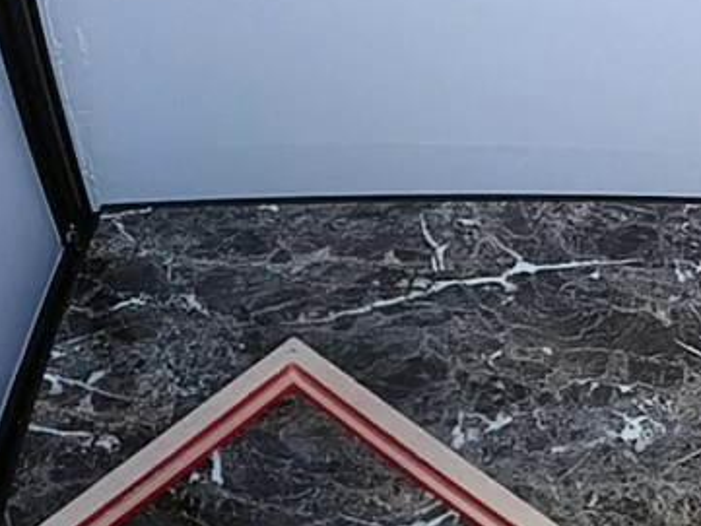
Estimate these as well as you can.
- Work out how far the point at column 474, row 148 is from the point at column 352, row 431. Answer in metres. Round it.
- 0.29m
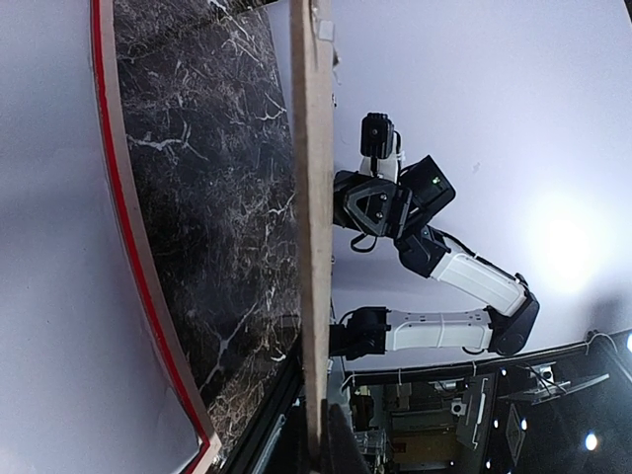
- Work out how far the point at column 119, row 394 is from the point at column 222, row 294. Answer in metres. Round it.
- 0.18m
